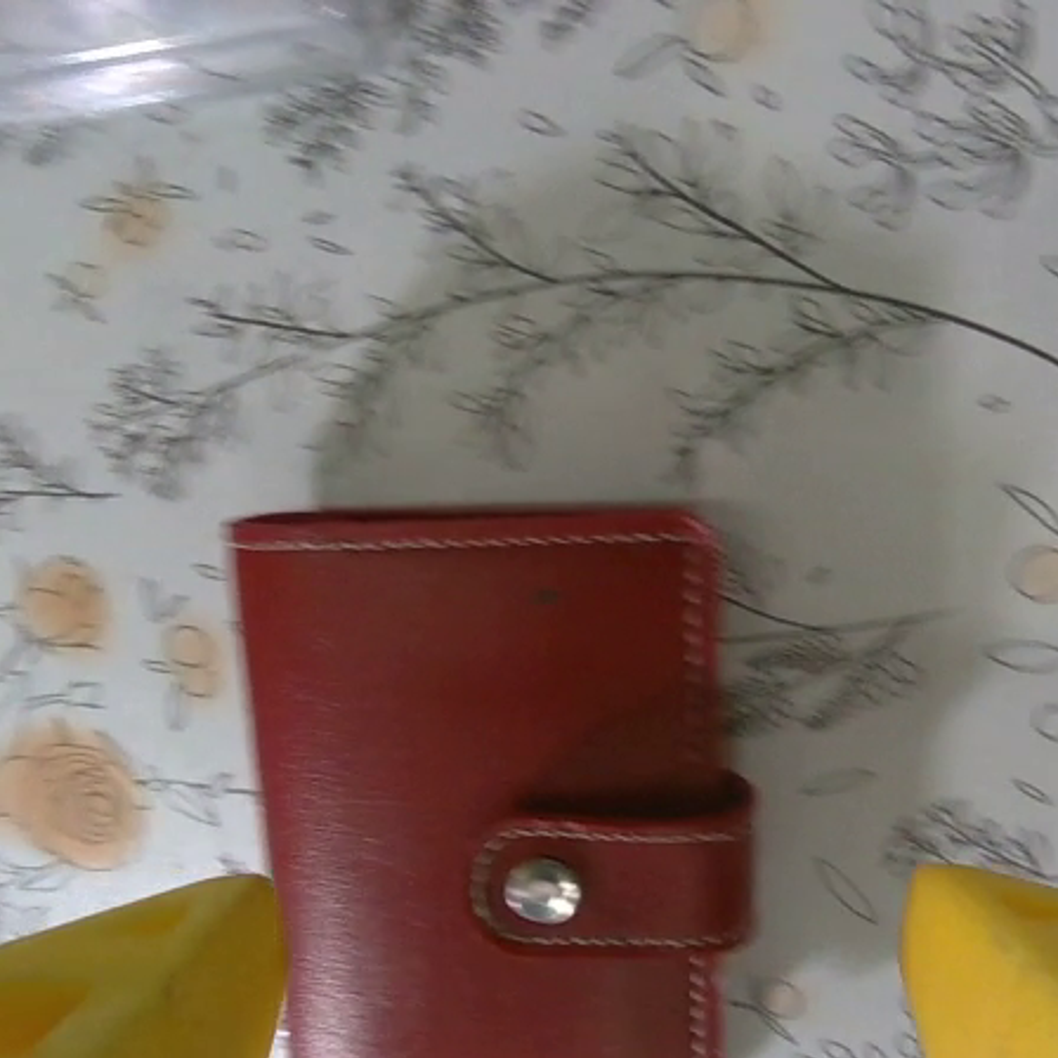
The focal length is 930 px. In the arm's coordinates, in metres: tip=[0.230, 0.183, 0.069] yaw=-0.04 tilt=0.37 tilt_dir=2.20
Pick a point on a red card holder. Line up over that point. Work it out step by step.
Red card holder: at (480, 778)
Going straight down, the gripper lands at: (654, 778)
Error right in the image ≈ -0.025 m
Error up in the image ≈ -0.001 m
Image right, in the arm's axes = (cos(yaw), sin(yaw)) = (cos(-0.04), sin(-0.04)) = (0.999, -0.040)
Image up, in the arm's axes = (-sin(yaw), cos(yaw)) = (0.040, 0.999)
Move = error right × image right + error up × image up = -0.025 × (0.999, -0.040) + (-0.001) × (0.040, 0.999) = (-0.025, 0.000) m
Target = tip + move = (0.230, 0.183) + (-0.025, 0.000) = (0.205, 0.183) m
Distance to move = √((-0.025)² + 0.000²) = 0.025 m
Already lined up (within 0.02 m)? 0.025 ≥ 0.02, so no
